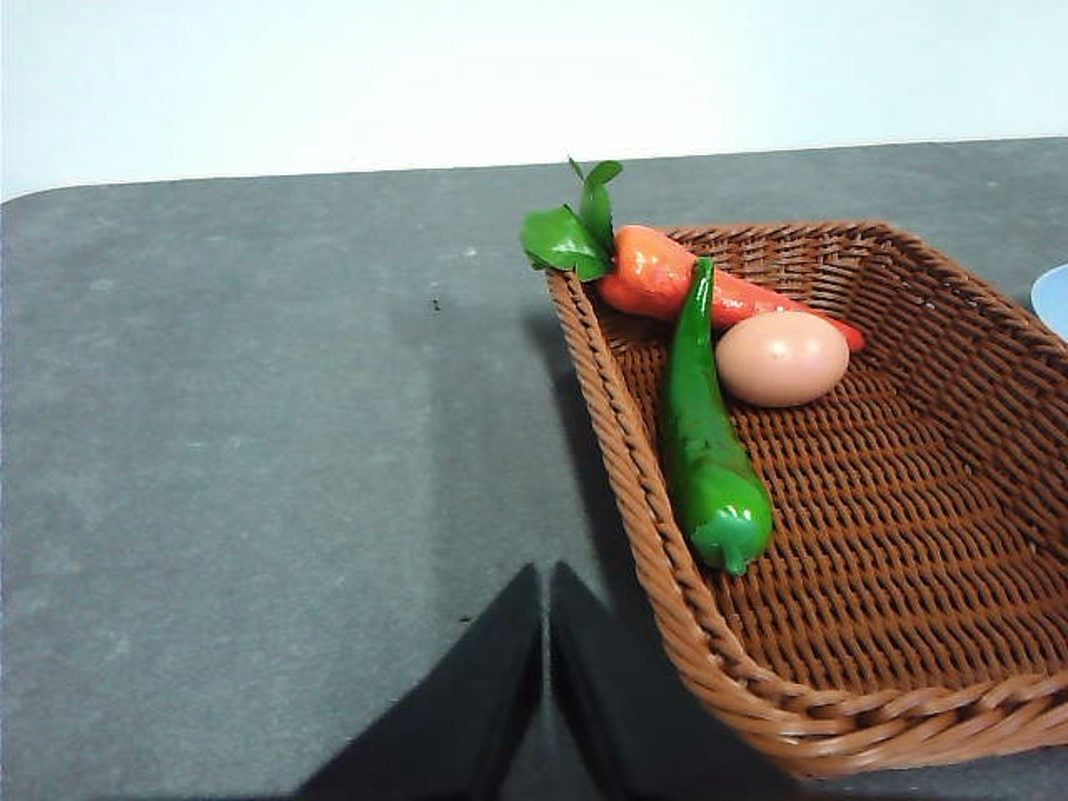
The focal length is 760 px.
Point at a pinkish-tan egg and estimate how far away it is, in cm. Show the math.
Location: (780, 357)
Endpoints: (716, 358), (848, 358)
Apparent size = 848 − 716 = 132 px
True size ≈ 5.8 cm
Distance = focal length × true size ÷ apparent size = 760 × 5.8 ÷ 132 = 33.4 cm
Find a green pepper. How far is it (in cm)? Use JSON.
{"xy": [721, 501], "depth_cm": 25.1}
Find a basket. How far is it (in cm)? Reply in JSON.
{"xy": [891, 638], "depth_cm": 25.0}
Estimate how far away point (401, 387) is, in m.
0.399
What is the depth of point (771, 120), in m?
0.770
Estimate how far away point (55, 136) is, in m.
0.659
